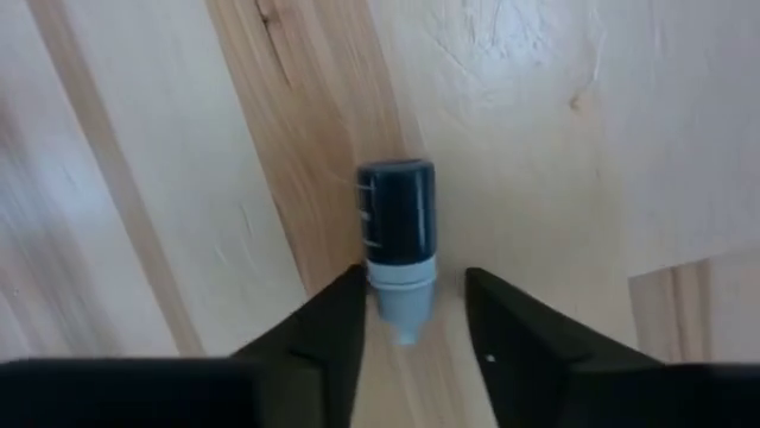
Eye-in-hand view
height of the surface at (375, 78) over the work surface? Its height is 0.000 m.
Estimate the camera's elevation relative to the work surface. The camera is at 0.103 m.
